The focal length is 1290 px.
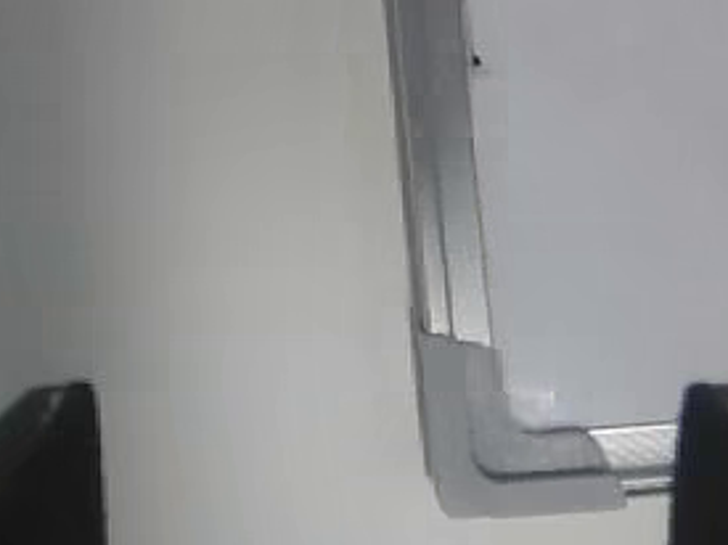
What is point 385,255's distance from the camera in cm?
33.0

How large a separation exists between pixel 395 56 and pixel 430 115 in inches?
0.69

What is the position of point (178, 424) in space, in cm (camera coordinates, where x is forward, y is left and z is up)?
(33.1, 4.7, -3.8)

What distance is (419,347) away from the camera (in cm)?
32.7

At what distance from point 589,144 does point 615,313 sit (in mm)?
43

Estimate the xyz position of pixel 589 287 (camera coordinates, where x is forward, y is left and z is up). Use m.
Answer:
(0.326, -0.056, -0.003)

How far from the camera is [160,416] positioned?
1.085 feet

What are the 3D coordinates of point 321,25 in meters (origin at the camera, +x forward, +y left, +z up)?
(0.329, 0.011, 0.064)

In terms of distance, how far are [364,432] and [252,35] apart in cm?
10.5

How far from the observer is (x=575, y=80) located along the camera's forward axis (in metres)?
0.325

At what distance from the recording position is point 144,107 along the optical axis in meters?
0.330

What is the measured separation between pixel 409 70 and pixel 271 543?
0.404 ft

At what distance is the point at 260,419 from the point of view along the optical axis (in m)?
0.331

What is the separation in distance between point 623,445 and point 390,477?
0.190 feet

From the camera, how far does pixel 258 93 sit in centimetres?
33.0

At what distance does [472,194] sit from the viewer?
326mm

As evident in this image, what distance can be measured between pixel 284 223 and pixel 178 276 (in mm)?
30

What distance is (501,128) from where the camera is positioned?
0.326 metres
